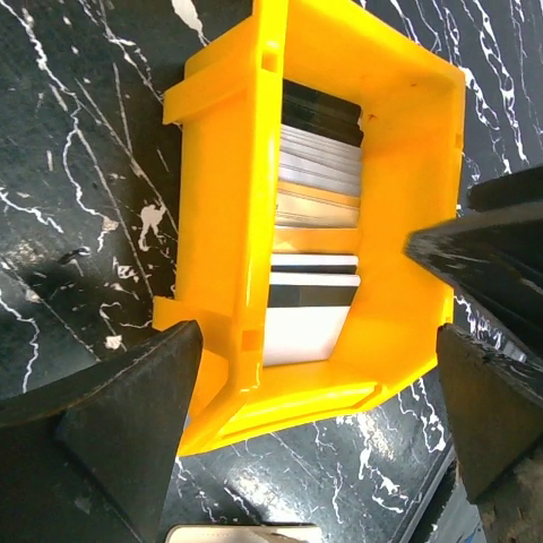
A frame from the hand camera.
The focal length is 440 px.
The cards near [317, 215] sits 8.9 cm from the gripper's fingertips.
